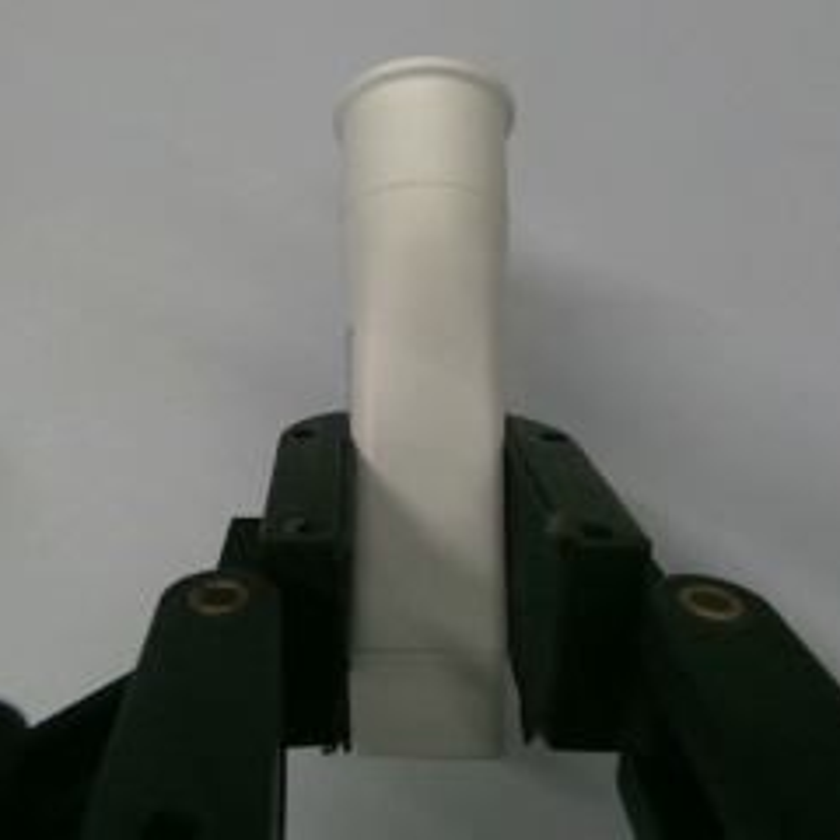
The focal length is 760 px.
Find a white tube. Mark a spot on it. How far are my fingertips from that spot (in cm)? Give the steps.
Where the fingertips would meet: pixel (405, 463), depth ~ 11.2 cm
White tube: pixel (425, 397), depth ~ 9.3 cm
Ahead = object depth - fingertip depth = 9.3 - 11.2 = -1.9 cm
Right of the fingertips ~ 0.1 cm
Down from the fingertips ~ -0.9 cm
Total distance = sqrt(ahead**2 + right**2 + down**2) = sqrt((-1.9)**2 + 0.1**2 + (-0.9)**2) = 2.1 cm
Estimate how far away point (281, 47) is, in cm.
19.7
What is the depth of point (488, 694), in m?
0.085
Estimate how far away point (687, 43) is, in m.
0.177
